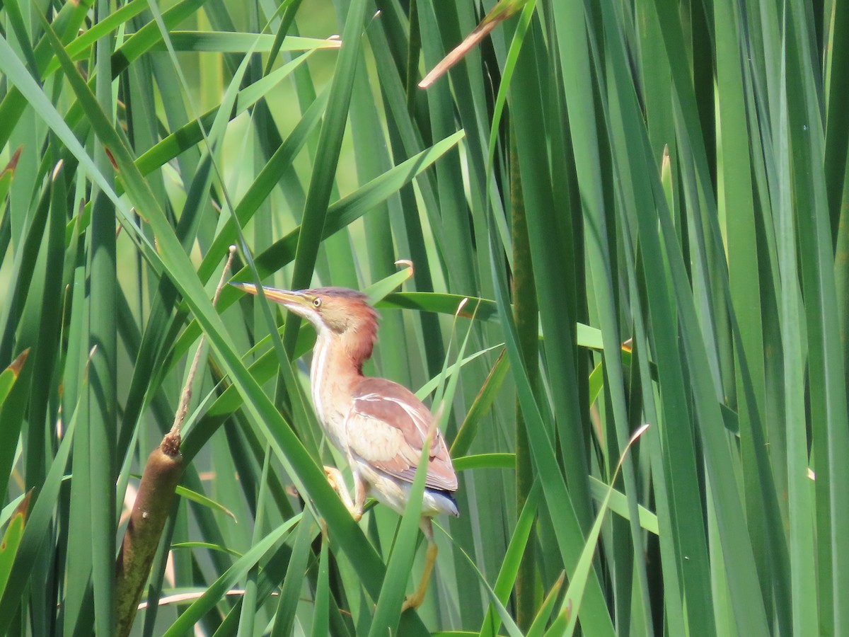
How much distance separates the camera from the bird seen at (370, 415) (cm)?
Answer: Looking through the camera, the bird seen at (370, 415) is about 75.9 centimetres away.
